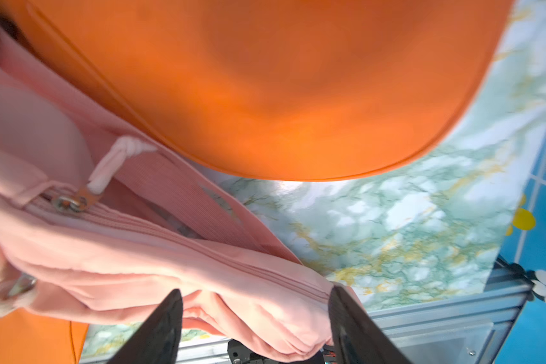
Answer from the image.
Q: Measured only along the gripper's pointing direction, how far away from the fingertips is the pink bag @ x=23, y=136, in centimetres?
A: around 3.8 cm
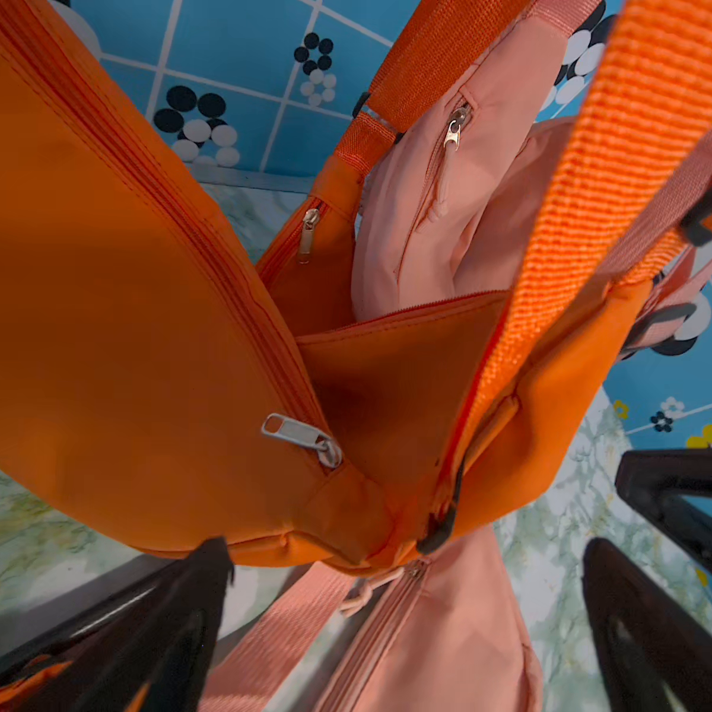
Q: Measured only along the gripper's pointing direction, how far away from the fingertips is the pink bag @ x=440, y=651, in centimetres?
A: around 9.6 cm
